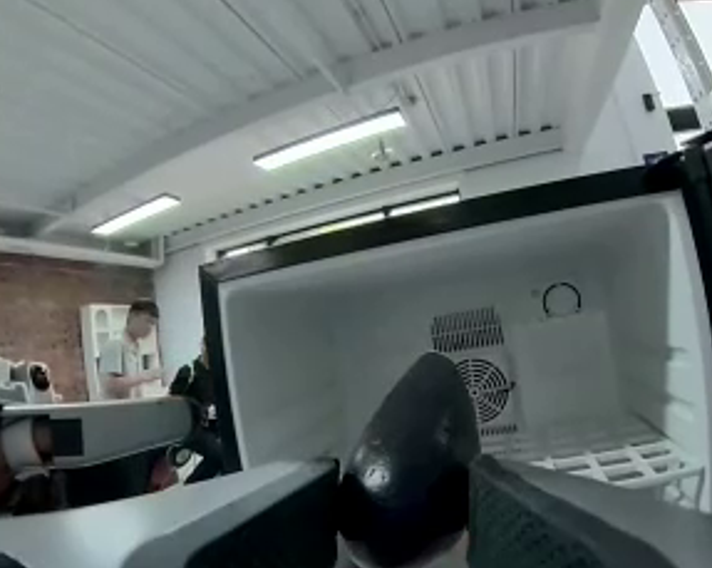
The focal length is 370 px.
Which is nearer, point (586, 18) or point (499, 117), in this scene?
point (586, 18)

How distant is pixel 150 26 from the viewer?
169.4 centimetres

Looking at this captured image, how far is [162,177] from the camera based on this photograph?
10.747 ft

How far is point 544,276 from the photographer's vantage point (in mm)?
408

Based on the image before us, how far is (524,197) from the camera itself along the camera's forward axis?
0.235 meters

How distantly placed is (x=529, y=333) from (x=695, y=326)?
8.94 inches

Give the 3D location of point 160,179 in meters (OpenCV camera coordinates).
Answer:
(-1.840, -0.952, 3.281)

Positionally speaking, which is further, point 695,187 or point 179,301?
point 179,301

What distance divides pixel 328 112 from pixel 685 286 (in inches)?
115.91

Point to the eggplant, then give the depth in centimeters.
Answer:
(410, 467), 9.7 centimeters

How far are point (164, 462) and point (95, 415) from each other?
56mm

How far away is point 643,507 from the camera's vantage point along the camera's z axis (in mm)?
57

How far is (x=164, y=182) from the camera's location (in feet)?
11.148

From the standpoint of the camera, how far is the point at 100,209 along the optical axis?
3.430 meters

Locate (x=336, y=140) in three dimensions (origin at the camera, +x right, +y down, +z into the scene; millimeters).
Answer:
(-152, -1010, 2542)

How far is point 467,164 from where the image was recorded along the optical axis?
3612mm

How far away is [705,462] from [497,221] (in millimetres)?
228

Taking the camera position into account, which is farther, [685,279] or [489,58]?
[489,58]
